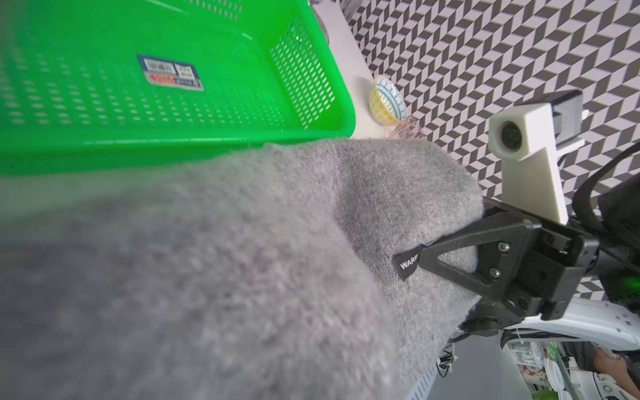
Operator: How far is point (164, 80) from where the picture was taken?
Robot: 27.6 cm.
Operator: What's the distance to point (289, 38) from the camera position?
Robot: 36.7 cm.
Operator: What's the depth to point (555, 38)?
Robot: 44.9 cm.
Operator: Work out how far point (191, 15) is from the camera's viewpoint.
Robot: 33.4 cm.
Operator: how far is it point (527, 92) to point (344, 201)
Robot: 60.1 cm.
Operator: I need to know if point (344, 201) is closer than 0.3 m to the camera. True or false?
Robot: True.
